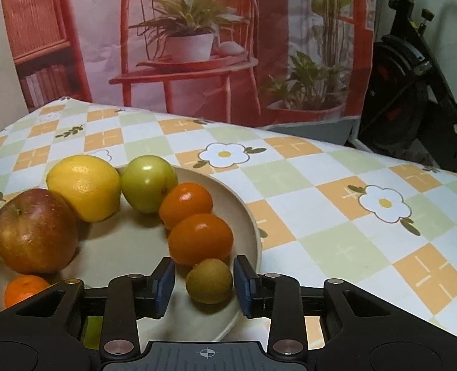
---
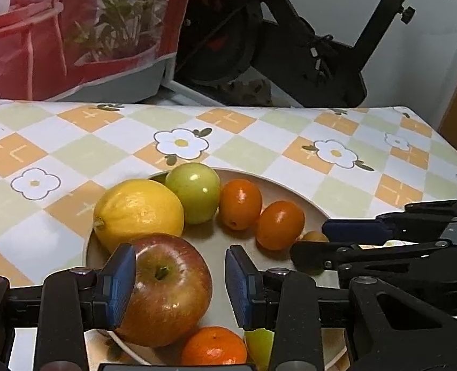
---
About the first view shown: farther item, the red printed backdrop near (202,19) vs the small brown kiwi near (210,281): The red printed backdrop
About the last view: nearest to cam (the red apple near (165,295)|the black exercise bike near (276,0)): The red apple
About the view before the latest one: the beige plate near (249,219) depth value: 19.8 cm
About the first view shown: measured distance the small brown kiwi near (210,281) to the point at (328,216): 13.0 cm
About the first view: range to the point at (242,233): 19.9 cm
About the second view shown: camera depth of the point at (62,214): 30.0 cm
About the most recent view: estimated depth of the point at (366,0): 127.3 cm
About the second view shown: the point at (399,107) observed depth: 63.5 cm
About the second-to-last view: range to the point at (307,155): 32.2 cm
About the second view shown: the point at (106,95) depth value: 114.2 cm
